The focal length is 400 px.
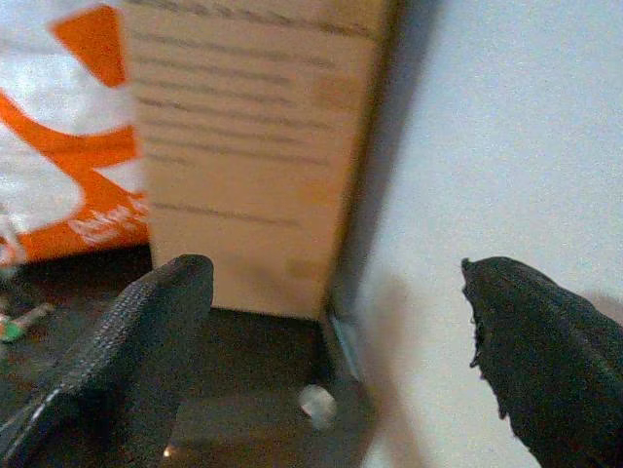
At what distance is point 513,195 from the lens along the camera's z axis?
19.3cm

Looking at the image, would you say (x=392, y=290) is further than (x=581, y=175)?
Yes

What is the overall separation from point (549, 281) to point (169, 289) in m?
0.075

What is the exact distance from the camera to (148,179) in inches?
12.12

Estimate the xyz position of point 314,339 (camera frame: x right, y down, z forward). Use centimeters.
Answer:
(0.3, 10.5, 37.8)

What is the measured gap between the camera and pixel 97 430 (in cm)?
5.5

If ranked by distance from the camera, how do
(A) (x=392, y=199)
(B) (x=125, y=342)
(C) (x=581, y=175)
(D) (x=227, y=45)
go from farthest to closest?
(A) (x=392, y=199) → (D) (x=227, y=45) → (C) (x=581, y=175) → (B) (x=125, y=342)

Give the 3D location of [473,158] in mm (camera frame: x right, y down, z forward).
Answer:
(91, -40, 223)

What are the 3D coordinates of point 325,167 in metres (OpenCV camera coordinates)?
(0.010, -0.046, 0.291)

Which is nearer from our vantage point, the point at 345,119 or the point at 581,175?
the point at 581,175

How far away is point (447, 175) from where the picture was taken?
0.248m

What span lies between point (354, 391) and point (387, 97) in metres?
0.250

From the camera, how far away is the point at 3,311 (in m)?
0.357

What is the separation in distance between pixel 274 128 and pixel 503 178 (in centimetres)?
15.2

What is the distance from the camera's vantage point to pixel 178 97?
26.8 cm

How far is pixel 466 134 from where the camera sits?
22.8 centimetres

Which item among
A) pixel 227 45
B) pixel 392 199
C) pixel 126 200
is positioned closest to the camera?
pixel 227 45

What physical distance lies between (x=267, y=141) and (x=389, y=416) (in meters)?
0.255

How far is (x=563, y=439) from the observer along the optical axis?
6.7 centimetres

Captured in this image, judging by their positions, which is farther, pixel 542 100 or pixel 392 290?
pixel 392 290

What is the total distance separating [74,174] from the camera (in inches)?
13.88

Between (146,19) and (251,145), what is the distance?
100 millimetres

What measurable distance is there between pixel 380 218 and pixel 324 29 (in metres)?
0.165
